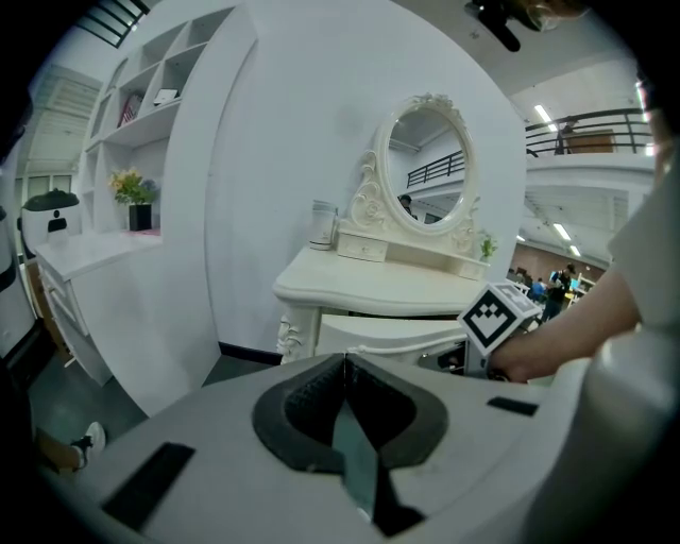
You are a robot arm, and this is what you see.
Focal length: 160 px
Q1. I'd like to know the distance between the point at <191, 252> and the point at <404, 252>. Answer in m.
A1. About 0.899 m apart.

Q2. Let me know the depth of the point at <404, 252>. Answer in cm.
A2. 61.9 cm or so.

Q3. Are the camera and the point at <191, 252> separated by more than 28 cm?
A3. Yes.

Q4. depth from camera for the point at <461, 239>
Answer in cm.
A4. It's 67.8 cm away.

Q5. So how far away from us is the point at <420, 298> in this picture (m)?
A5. That's 0.304 m.

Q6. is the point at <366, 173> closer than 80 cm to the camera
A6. Yes.

